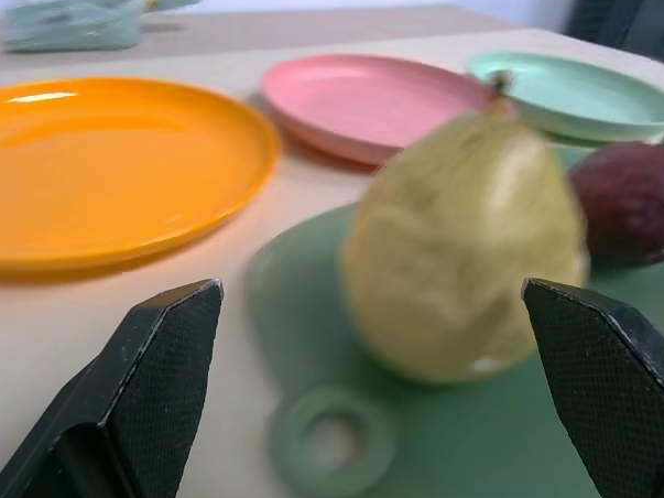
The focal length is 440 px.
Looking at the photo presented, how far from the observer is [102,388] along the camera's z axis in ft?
0.197

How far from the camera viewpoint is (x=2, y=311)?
0.167 meters

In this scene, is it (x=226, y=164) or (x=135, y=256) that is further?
(x=226, y=164)

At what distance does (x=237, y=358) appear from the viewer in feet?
0.512

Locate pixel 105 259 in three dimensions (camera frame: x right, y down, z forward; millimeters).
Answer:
(-91, 4, 175)

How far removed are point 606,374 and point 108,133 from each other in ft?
0.992

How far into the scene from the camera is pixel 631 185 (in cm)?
18.3

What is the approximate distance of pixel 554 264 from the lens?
0.390ft

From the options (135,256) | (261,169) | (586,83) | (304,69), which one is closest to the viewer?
(135,256)

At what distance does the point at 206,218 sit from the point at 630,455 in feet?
0.566

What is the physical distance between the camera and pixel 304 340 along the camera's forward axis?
0.163 meters

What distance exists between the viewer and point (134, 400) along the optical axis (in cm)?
6.2

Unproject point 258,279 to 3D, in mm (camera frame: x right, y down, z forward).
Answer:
(-32, 13, 189)

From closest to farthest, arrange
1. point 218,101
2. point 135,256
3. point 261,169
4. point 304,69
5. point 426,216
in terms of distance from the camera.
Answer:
point 426,216, point 135,256, point 261,169, point 218,101, point 304,69

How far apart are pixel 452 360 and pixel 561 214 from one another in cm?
5.0

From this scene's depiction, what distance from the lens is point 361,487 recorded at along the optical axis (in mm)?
122

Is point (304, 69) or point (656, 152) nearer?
point (656, 152)

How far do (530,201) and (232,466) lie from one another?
0.365 feet

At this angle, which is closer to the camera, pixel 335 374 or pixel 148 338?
pixel 148 338

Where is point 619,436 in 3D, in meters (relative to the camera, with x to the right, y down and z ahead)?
(0.046, 0.030, 0.068)

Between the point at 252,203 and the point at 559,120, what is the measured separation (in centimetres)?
26.2

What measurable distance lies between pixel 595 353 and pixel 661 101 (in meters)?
0.463

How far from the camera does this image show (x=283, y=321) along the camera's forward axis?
6.73 inches
